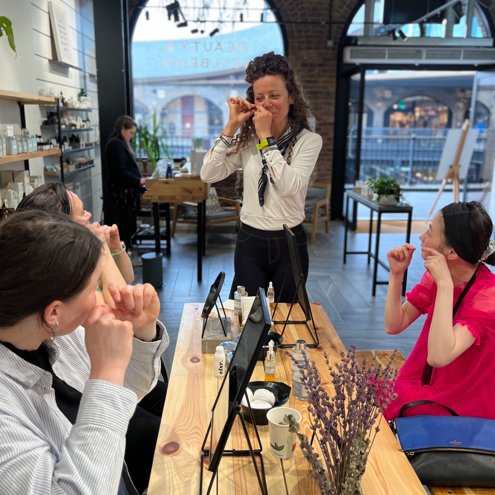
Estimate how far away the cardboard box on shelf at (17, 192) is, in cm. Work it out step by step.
Opposite edges: (13, 182), (16, 204)
Actual size ~ 16.0 cm
Size in pixels = sqrt((16 - 13)**2 + (204 - 182)**2) = 22 px
Focal length ~ 480 px
Distance from the camera = focal length * actual size / size in pixels = 480 * 16.0 / 22 = 349.1 cm
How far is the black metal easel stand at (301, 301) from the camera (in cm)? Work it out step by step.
Opposite edges: (299, 274), (317, 347)
Actual size ~ 28.6 cm
Size in pixels = sqrt((317 - 299)**2 + (347 - 274)**2) = 75 px
Distance from the camera = focal length * actual size / size in pixels = 480 * 28.6 / 75 = 183.0 cm
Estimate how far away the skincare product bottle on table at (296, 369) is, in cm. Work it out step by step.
Opposite edges: (300, 339), (299, 399)
Actual size ~ 18.3 cm
Size in pixels = sqrt((300 - 299)**2 + (399 - 339)**2) = 60 px
Distance from the camera = focal length * actual size / size in pixels = 480 * 18.3 / 60 = 146.4 cm
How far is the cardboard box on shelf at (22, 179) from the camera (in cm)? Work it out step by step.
Opposite edges: (22, 170), (26, 195)
Actual size ~ 18.4 cm
Size in pixels = sqrt((26 - 22)**2 + (195 - 170)**2) = 25 px
Distance from the camera = focal length * actual size / size in pixels = 480 * 18.4 / 25 = 353.3 cm
